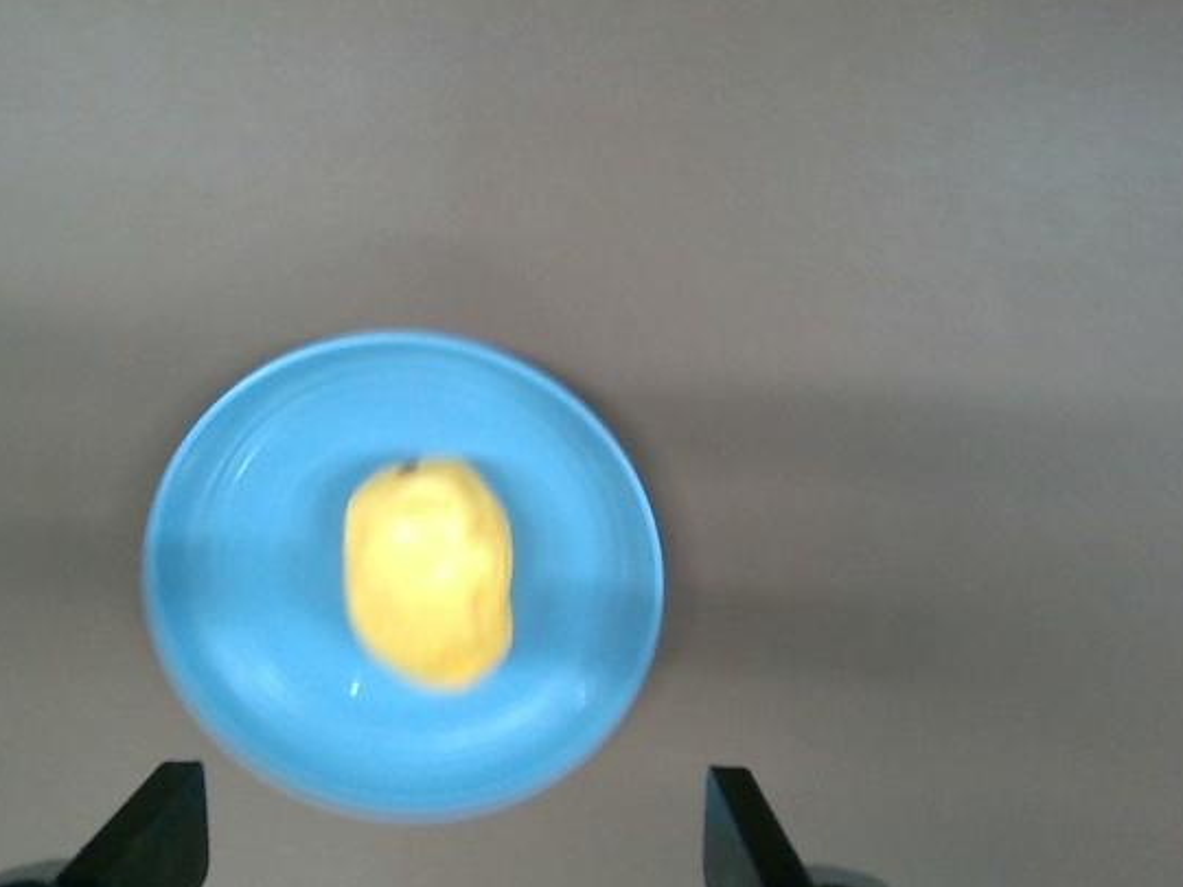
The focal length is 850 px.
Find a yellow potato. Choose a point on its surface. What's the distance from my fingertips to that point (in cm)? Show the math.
Where the fingertips would meet: pixel (464, 785), depth ≈ 16.4 cm
Yellow potato: pixel (428, 572), depth ≈ 29.2 cm
Forward = object depth − fingertip depth = 29.2 − 16.4 = 12.8 cm
Right of the fingertips ≈ -2.1 cm
Down from the fingertips ≈ -2.7 cm
Total distance = √(forward² + right² + down²) = √(12.8² + (-2.1)² + (-2.7)²) = 13.2 cm
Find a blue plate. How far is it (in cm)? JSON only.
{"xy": [231, 649], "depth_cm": 34.6}
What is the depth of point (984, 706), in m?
0.361
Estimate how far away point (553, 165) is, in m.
0.309
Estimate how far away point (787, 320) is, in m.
0.322
